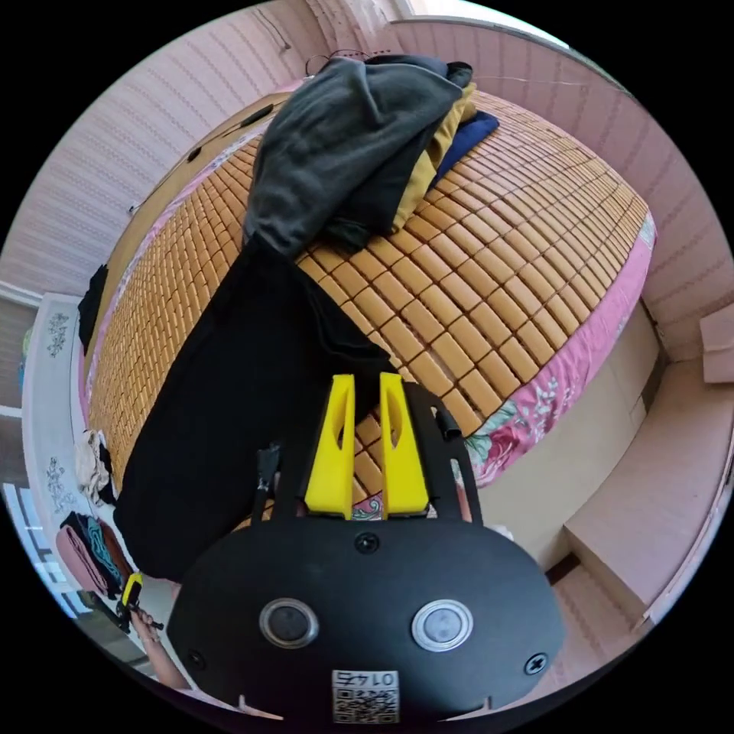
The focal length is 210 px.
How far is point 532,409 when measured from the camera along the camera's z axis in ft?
0.528

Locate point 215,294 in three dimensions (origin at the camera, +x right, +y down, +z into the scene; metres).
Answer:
(-0.199, -0.105, 0.229)

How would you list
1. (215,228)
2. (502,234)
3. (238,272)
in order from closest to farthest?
(502,234), (238,272), (215,228)

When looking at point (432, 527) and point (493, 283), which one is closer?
point (432, 527)

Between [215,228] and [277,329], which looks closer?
[277,329]

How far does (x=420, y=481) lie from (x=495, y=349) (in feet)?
0.494

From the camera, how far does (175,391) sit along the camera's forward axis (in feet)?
0.762

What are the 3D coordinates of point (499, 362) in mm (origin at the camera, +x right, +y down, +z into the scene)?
(113, -11, 166)

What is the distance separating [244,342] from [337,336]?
0.114 m

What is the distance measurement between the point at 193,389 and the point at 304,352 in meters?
0.173

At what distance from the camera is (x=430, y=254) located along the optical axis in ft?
0.614

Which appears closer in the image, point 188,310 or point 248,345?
point 248,345

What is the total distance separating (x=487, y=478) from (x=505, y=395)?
0.086m

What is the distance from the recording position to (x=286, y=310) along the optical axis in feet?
0.675

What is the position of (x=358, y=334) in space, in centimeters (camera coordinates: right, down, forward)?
(-0.8, -3.6, 18.5)

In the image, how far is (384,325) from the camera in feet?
0.627

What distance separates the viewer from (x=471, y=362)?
0.564 ft

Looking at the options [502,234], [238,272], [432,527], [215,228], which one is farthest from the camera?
[215,228]

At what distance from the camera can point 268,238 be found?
0.664 feet

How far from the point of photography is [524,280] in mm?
164

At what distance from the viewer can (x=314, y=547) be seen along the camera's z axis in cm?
4.2

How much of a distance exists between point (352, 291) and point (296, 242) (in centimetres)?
8.6

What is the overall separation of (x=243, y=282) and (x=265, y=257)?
42 mm
